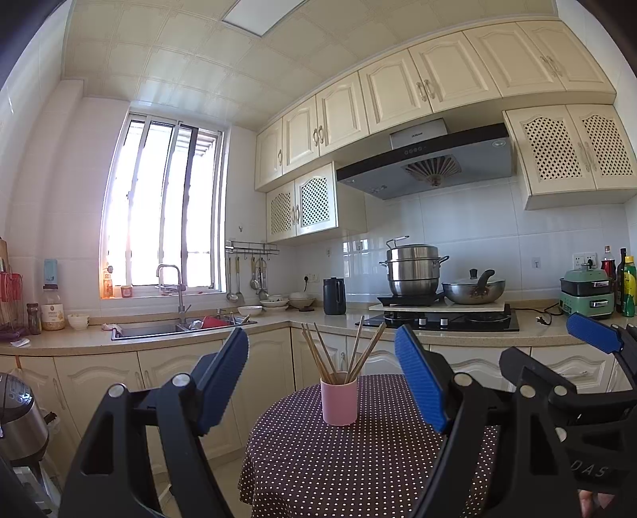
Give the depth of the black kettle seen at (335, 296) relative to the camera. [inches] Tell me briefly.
The black kettle seen at (335, 296) lies at roughly 59.9in from the camera.
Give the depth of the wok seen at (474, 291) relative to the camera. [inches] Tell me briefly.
The wok seen at (474, 291) lies at roughly 33.8in from the camera.
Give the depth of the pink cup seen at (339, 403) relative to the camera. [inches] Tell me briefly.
The pink cup seen at (339, 403) lies at roughly 18.5in from the camera.
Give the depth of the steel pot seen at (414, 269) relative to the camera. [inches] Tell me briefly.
The steel pot seen at (414, 269) lies at roughly 44.0in from the camera.
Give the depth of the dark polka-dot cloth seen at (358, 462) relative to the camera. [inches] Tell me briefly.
The dark polka-dot cloth seen at (358, 462) lies at roughly 13.1in from the camera.
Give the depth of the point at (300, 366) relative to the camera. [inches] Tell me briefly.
The point at (300, 366) lies at roughly 53.5in from the camera.
